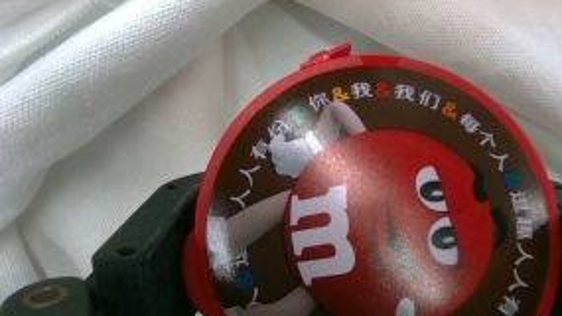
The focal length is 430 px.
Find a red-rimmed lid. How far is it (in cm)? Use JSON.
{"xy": [373, 245], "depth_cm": 7.0}
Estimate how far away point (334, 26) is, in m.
0.15
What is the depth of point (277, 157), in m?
0.07
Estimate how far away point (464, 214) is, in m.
0.07
